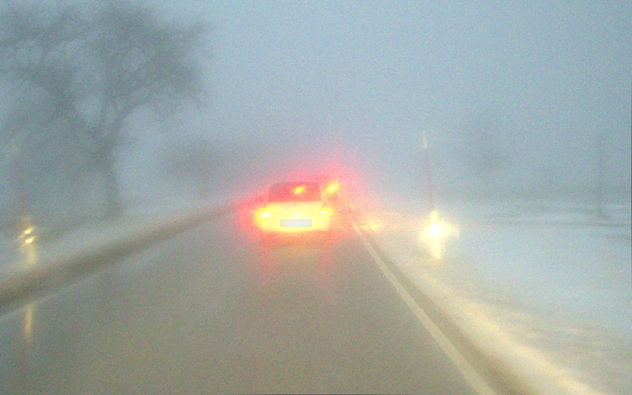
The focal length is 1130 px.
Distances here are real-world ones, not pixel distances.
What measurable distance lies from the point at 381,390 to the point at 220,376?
4.29ft

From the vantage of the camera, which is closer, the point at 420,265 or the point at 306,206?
the point at 420,265

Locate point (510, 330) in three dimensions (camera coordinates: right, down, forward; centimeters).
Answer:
(198, 137, 1135)

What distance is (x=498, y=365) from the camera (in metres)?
9.41

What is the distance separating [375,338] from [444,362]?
1.36 m

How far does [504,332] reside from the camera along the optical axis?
36.8 feet

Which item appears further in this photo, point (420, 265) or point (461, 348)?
point (420, 265)

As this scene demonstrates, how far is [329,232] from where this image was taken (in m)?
23.9

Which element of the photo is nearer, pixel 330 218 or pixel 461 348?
pixel 461 348

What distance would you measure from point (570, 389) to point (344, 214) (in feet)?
52.2

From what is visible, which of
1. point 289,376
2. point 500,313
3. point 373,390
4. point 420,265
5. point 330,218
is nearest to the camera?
point 373,390

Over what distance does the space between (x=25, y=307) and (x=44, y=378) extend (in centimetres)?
462

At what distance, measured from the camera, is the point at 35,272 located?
17.1m

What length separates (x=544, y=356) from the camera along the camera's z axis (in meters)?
9.62

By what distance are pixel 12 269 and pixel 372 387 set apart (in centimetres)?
1109

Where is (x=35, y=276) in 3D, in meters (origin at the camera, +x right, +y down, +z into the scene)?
(-4.10, 1.21, 16.60)

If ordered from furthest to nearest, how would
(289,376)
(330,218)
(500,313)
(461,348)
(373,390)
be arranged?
(330,218) > (500,313) > (461,348) > (289,376) > (373,390)

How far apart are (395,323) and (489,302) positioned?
5.67ft

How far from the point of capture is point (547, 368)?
9.20 metres

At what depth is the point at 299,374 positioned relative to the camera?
867 centimetres

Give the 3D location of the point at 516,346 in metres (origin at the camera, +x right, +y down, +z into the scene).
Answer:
(1.86, 1.39, 10.34)

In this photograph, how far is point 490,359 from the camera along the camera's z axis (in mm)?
9513

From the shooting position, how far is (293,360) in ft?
31.0
